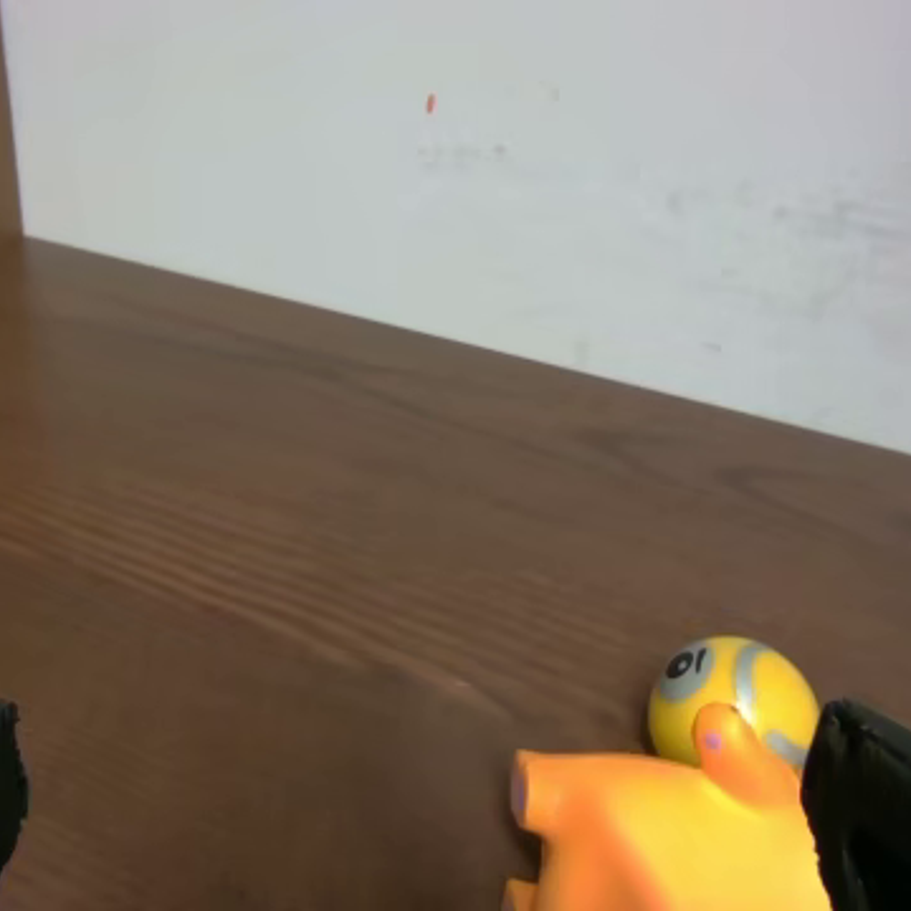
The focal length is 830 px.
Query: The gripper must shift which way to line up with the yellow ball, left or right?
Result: Right.
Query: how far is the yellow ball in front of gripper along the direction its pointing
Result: 15.0 centimeters.
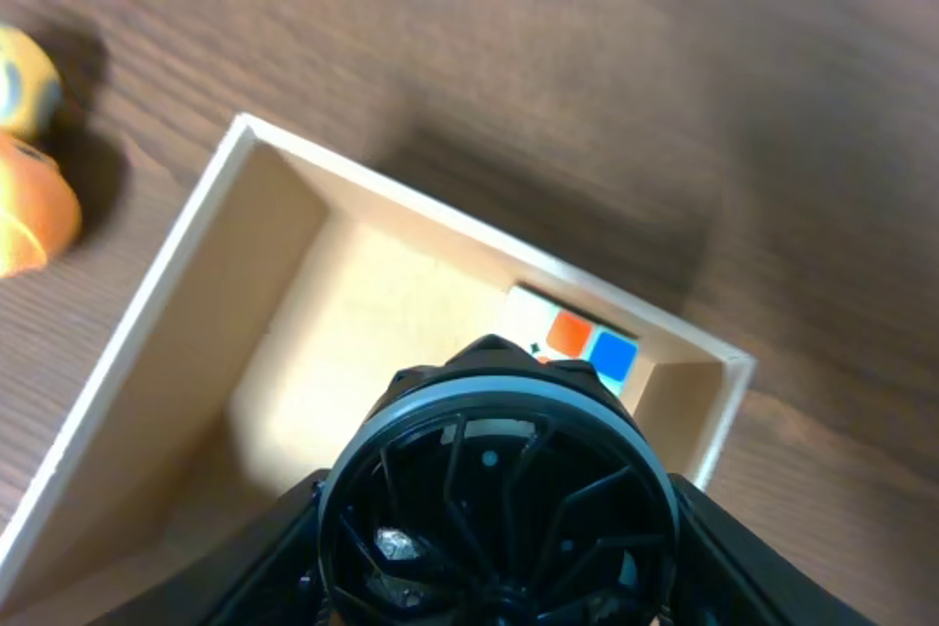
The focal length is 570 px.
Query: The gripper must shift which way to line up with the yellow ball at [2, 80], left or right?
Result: Left.
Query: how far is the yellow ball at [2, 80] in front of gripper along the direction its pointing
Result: 19.1 centimeters.
